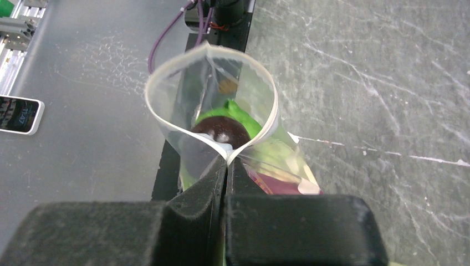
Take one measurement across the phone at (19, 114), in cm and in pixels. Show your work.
Physical span: about 7.7 cm
Edges: (17, 133), (22, 98)
Apparent span = sqrt((22 - 17)^2 + (133 - 98)^2) = 35 px
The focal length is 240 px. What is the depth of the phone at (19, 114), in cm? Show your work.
Depth = focal length * physical span / apparent span = 240 * 7.7 / 35 = 52.8 cm
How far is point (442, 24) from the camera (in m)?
0.479
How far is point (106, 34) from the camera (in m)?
0.546
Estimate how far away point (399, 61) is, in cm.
47.0
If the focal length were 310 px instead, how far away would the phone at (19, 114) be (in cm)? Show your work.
Depth = focal length * physical span / apparent span = 310 * 7.7 / 35 = 68.2 cm
